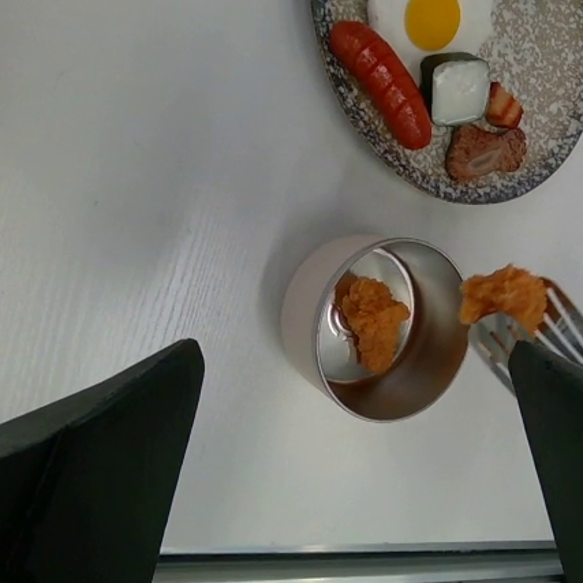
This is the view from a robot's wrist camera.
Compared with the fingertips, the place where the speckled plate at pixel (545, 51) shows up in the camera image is higher.
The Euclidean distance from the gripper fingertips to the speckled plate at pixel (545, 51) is 37.5 cm.
